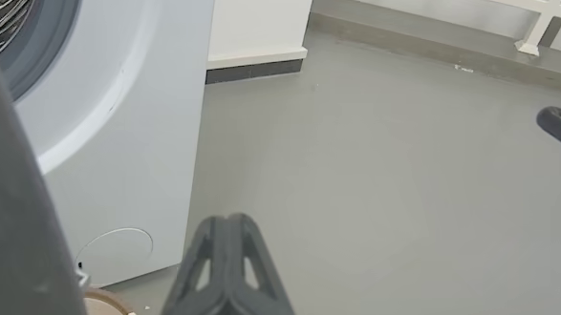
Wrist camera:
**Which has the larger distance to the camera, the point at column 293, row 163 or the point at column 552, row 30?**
the point at column 552, row 30

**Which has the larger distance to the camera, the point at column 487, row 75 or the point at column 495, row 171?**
the point at column 487, row 75

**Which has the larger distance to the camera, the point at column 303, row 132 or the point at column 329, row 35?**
the point at column 329, row 35

